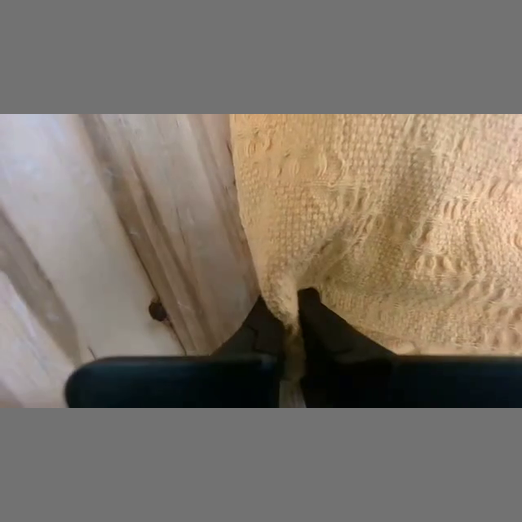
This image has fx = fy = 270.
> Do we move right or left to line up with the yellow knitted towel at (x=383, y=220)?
right
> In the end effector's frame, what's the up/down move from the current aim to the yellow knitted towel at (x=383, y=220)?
1.4 inches up
